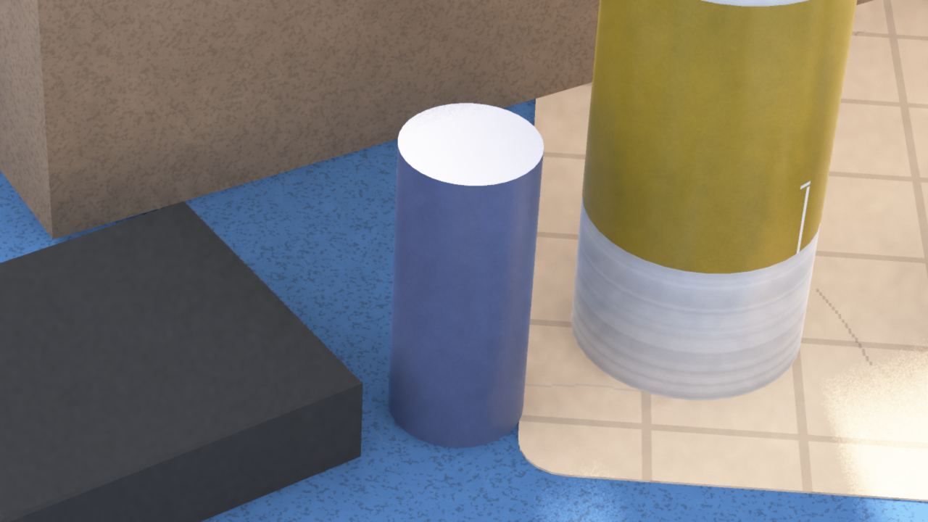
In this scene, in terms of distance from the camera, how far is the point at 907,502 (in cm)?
60.3

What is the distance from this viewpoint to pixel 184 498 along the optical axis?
0.578 metres

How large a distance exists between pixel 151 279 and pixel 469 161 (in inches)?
3.77

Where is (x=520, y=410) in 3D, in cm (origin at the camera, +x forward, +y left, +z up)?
(61.8, -1.4, -3.7)

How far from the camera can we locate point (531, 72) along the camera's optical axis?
730mm

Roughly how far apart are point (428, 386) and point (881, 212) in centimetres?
16.4

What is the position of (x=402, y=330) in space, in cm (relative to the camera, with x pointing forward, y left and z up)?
(59.9, 1.5, -1.7)

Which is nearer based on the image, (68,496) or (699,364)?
(68,496)

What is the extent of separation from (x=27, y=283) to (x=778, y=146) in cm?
18.6

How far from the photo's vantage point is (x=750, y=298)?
2.009ft

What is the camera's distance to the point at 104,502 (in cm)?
56.3

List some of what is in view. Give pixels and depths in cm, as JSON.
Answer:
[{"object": "cylinder", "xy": [463, 272], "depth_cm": 57.9}]

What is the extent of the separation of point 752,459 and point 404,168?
0.116 m

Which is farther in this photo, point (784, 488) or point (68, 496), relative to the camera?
point (784, 488)

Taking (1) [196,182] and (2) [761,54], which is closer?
(2) [761,54]

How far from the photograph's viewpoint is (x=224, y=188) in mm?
692

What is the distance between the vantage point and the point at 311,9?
0.674 meters

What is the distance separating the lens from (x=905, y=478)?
1.999 ft
